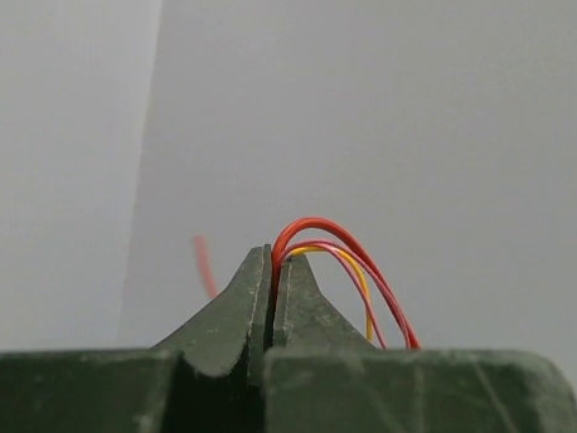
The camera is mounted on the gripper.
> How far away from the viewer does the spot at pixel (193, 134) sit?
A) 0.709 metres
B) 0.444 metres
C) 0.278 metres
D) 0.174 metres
A
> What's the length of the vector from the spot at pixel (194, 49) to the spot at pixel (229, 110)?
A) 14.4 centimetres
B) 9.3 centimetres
B
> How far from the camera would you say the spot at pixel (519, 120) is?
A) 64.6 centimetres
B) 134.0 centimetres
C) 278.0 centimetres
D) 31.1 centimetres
A
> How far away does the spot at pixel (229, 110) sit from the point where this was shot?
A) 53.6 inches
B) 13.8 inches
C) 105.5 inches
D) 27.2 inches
D
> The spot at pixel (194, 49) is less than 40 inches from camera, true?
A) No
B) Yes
B
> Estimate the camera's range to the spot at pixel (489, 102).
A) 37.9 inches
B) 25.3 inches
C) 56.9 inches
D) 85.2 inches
B
